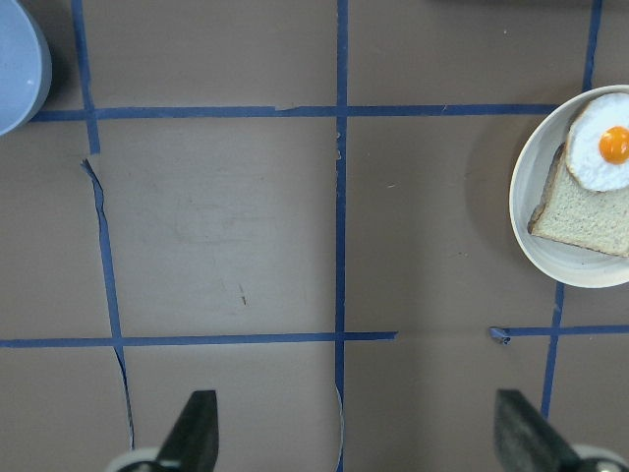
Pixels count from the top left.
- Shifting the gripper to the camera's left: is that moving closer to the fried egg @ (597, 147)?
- No
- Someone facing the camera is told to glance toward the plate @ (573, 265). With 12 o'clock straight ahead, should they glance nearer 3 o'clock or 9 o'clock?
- 9 o'clock
